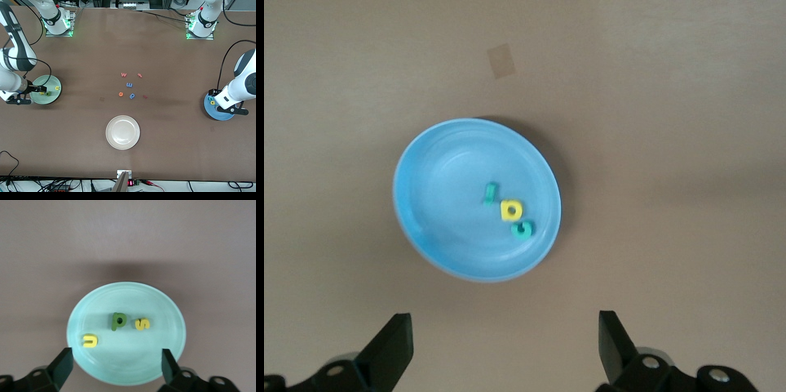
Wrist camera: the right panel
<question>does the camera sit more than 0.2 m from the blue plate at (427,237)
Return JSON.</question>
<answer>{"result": true}</answer>
